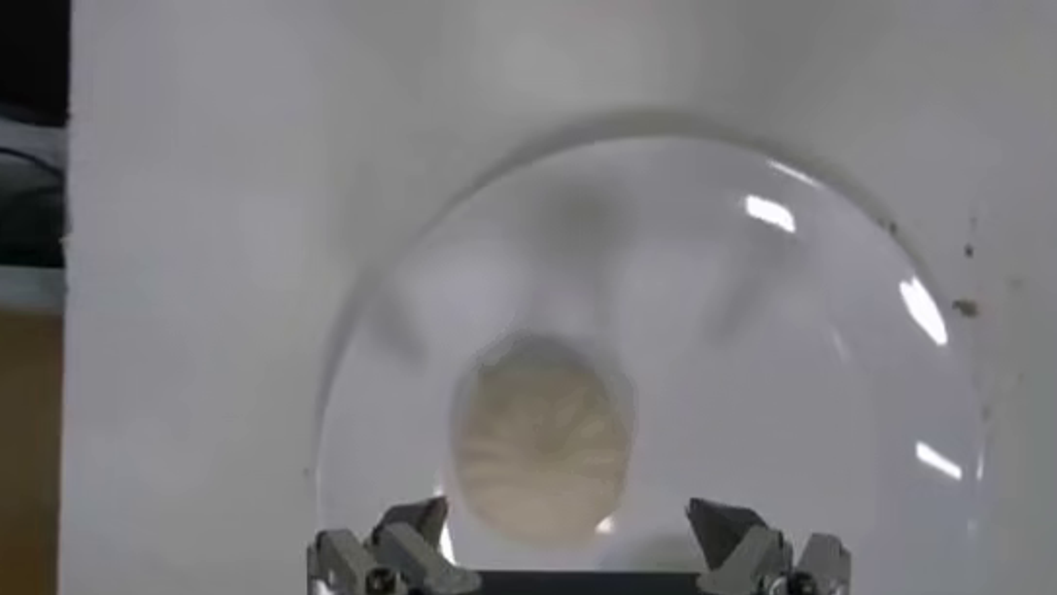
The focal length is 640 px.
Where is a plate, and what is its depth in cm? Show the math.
Pixel: (663, 251)
Endpoints: (376, 280), (984, 495)
Size in the image = √((984 - 376)² + (495 - 280)²) = 645 px
Actual size ≈ 31.6 cm
Distance from the camera = focal length × actual size / size in the image = 640 × 31.6 / 645 = 31.4 cm
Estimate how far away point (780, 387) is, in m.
0.314
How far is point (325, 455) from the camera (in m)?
0.293
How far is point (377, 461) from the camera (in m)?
0.296
